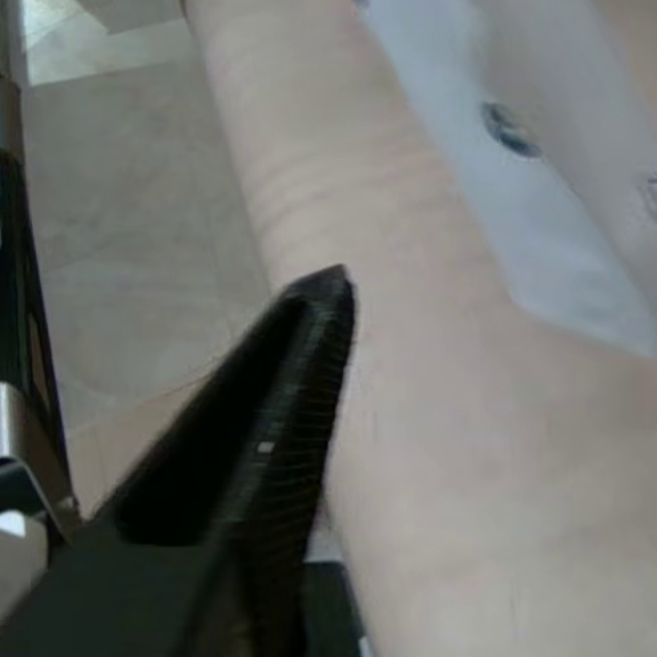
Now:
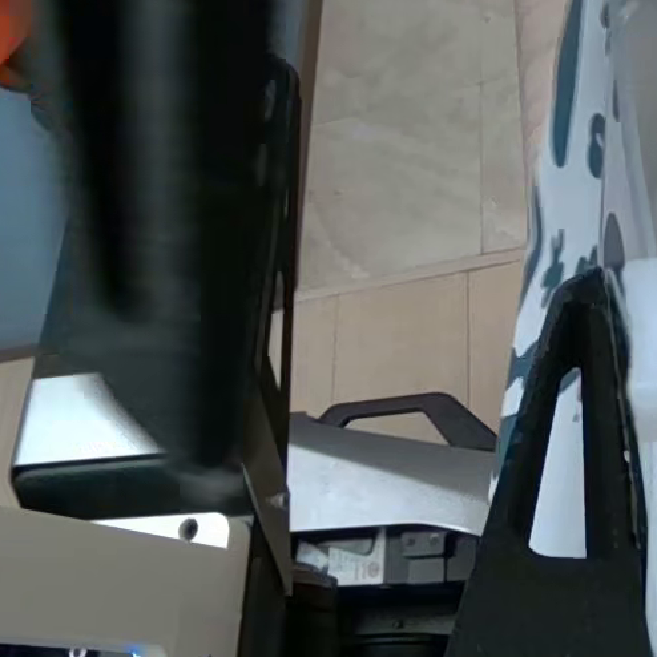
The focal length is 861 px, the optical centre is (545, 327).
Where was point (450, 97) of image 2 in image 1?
[174, 223]
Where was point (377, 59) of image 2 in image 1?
[92, 203]
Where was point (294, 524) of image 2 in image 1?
hidden
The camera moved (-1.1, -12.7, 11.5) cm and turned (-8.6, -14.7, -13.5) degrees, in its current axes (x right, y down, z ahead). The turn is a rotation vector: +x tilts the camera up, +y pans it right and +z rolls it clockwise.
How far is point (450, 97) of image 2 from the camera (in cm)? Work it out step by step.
Same point in image 1: (174, 223)
Lens distortion: small
Without the rotation = (174, 223) rotated by (8.6, 14.7, 13.5) degrees = (452, 44)
Parallax in y = 44 - 97 = -53 px
Pixels from centre = 44 - 327 = -283 px
Depth = (focal length * move down - pixels from centre * move ahead) / parallax = (861 * (-12.7) - (-283) * 11.5) / (-53) = (-10934.7 - (-3254.5)) / (-53) = -7680.2 / (-53) = 144.9 cm
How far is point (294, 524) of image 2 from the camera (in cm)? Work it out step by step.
Same point in image 1: hidden, so can't triangulate
Depth ~ 85.8 cm
